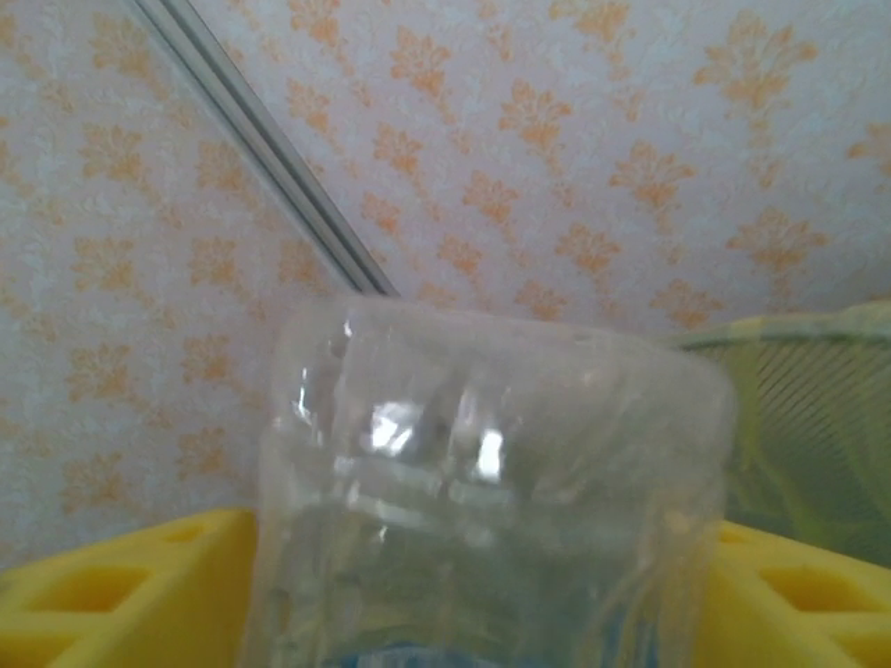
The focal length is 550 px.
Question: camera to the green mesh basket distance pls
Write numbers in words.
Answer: Nineteen centimetres

